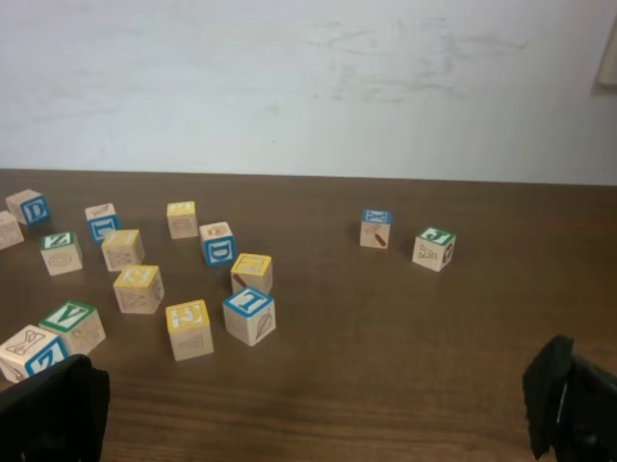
(1) the point at (x=382, y=84) further than 20 centimeters from cam
Answer yes or no.
Solution: Yes
(2) Give me the range from the camera to the point at (x=553, y=140). Answer in cm. Reply in plain English.
Solution: The distance from the camera to the point at (x=553, y=140) is 60.0 centimeters.
(3) How far does the camera sit from the point at (x=302, y=349)? Answer in cm. Reply in plain English.
Solution: The camera sees the point at (x=302, y=349) at a depth of 33.3 centimeters.
(4) which is nearer, the point at (x=86, y=39) or the point at (x=149, y=321)
Reply in plain English.
Solution: The point at (x=86, y=39) and the point at (x=149, y=321) differ in depth, and the closer of them is the point at (x=149, y=321).
(5) What distance separates the point at (x=264, y=75) from the camera? Answer in cm. Reply in plain English.
Solution: The estimated depth of the point at (x=264, y=75) from the camera is 57.2 centimeters.
